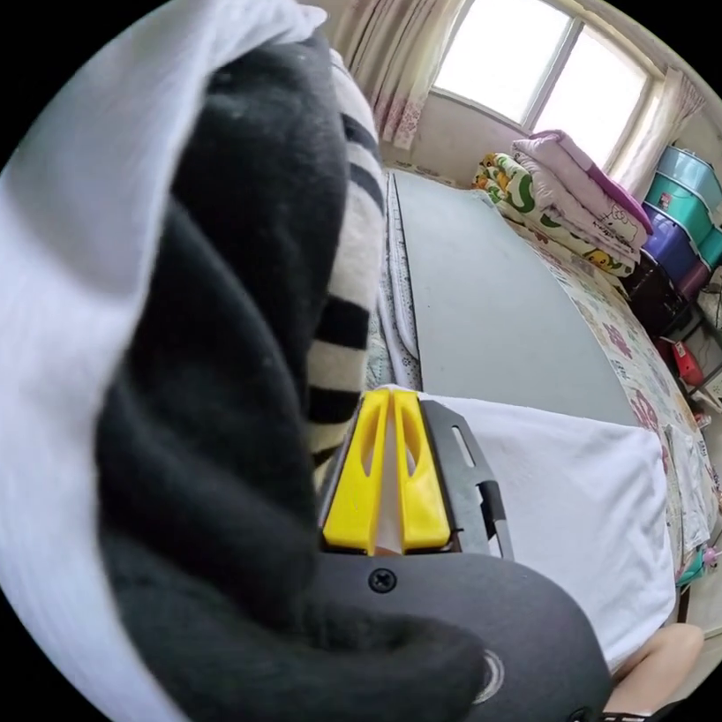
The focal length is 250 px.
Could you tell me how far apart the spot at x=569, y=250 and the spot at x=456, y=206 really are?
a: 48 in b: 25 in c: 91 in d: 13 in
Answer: a
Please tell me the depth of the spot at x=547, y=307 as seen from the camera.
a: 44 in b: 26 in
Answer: b
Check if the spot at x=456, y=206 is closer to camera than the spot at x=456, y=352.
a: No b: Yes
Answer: a
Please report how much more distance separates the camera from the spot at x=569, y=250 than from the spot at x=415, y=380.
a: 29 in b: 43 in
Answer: b
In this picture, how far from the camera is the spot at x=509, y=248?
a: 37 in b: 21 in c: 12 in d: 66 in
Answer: a
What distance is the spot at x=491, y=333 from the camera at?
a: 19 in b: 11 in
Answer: a
